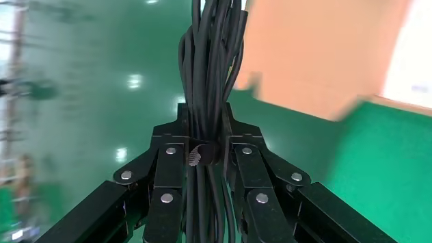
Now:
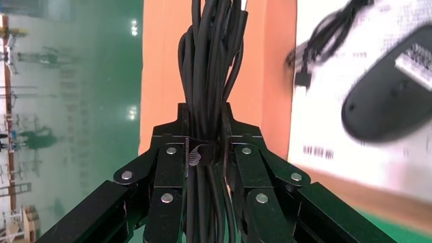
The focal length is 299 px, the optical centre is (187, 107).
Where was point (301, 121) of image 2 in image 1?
[399, 61]
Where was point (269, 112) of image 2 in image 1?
[373, 50]
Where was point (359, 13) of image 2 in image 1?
out of view
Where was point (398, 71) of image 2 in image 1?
out of view
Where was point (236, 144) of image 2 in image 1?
on the gripper
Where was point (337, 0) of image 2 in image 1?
out of view
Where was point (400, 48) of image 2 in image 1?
out of view
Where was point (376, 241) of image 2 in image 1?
on the gripper
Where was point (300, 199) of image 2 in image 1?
on the gripper
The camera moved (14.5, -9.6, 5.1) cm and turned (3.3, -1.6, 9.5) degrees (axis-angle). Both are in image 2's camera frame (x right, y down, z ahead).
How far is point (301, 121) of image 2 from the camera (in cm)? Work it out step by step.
Match in image 1: (399, 61)
Lens distortion: small
Without the rotation = (399, 61) rotated by (-3.3, 1.6, -9.5) degrees = (400, 42)
Shift in x = 400 - 301 = 99 px
Pixels from centre = 400 - 187 = 213 px
Depth = (focal length * move right - pixels from centre * move ahead) / shift = (299 * 14.5 - 213 * 5.1) / 99 = (4335.5 - 1086.3) / 99 = 3249.2 / 99 = 32.8 cm
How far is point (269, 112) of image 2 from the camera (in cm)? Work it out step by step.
Match in image 1: (373, 50)
Lens distortion: small
Without the rotation = (373, 50) rotated by (-3.3, 1.6, -9.5) degrees = (372, 36)
Shift in x = 372 - 269 = 103 px
Pixels from centre = 372 - 187 = 185 px
Depth = (focal length * move right - pixels from centre * move ahead) / shift = (299 * 14.5 - 185 * 5.1) / 103 = (4335.5 - 943.5) / 103 = 3392 / 103 = 32.9 cm
